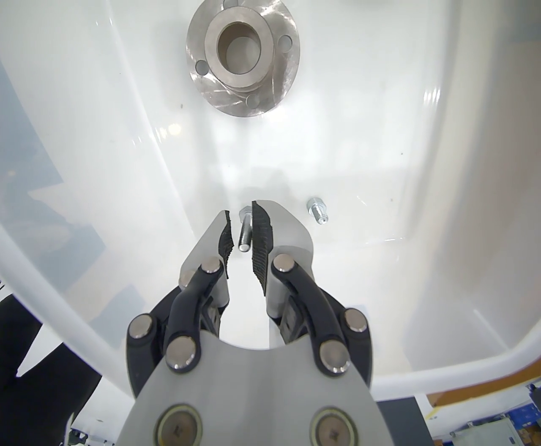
pixel (104, 105) depth: 0.120 meters.
distance from camera to pixel (217, 87): 0.105 meters.
depth at pixel (46, 112): 0.122 meters.
true distance pixel (324, 300) to pixel (46, 112): 0.195 meters.
pixel (96, 335)-pixel (413, 319) closer to camera: Pixel (96, 335).
direct distance pixel (96, 335)–pixel (413, 319): 0.264 meters.
